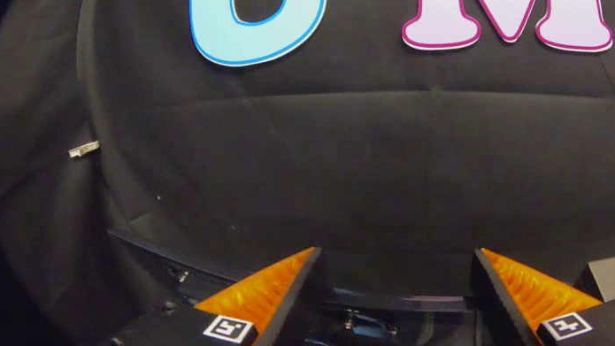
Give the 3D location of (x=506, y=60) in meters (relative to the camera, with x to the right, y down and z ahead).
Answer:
(0.280, -0.189, 0.318)

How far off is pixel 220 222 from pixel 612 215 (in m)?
0.924

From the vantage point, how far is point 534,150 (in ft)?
1.200

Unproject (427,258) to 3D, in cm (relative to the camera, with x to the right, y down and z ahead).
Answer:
(24.2, 21.7, 55.6)

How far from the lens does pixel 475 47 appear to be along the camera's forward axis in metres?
0.328

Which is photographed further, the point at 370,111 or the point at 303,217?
the point at 303,217

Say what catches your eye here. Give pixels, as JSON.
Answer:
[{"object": "raised lid", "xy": [403, 333]}]

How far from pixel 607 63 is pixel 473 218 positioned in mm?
411

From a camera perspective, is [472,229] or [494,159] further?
[472,229]

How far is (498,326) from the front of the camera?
0.272ft

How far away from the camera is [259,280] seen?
0.422ft

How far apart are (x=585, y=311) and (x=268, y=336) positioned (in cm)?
10.7

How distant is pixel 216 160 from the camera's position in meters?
0.616

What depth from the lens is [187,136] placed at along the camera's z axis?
2.025ft

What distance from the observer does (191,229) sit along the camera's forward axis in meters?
0.800

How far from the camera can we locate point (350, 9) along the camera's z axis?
369 mm

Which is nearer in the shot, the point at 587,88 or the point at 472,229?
the point at 587,88

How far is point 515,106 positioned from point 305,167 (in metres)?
0.383
